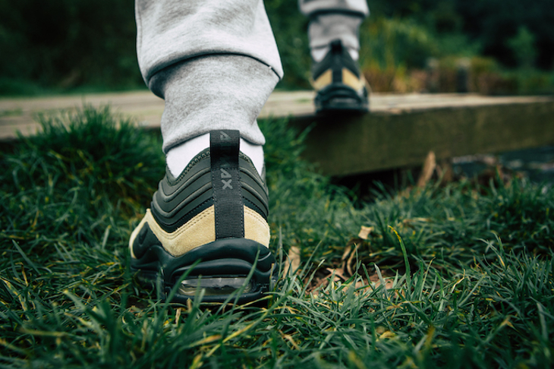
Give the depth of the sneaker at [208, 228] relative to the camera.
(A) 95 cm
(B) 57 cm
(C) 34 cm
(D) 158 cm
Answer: C
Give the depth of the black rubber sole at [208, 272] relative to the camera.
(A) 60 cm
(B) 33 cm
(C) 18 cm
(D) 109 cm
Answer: B
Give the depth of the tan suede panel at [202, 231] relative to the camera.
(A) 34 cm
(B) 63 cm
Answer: A
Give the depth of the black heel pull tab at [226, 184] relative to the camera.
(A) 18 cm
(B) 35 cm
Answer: B
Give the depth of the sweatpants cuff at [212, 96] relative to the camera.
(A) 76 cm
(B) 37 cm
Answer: B
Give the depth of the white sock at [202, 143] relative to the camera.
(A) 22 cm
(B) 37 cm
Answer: B
